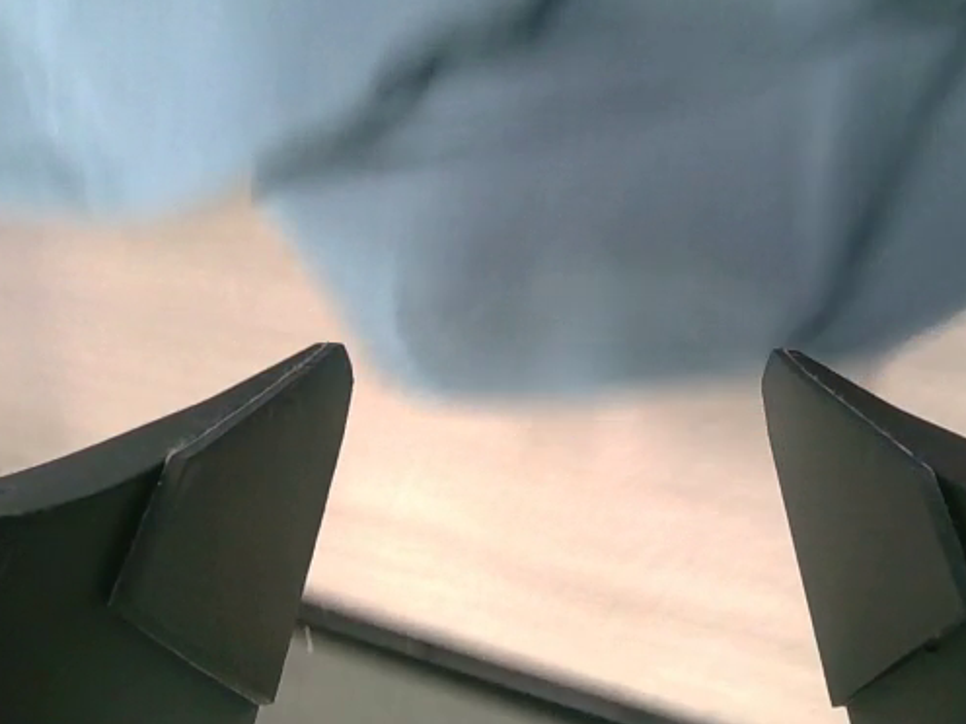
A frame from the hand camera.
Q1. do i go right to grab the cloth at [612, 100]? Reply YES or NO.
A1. YES

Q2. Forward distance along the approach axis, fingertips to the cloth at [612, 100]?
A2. 0.078 m

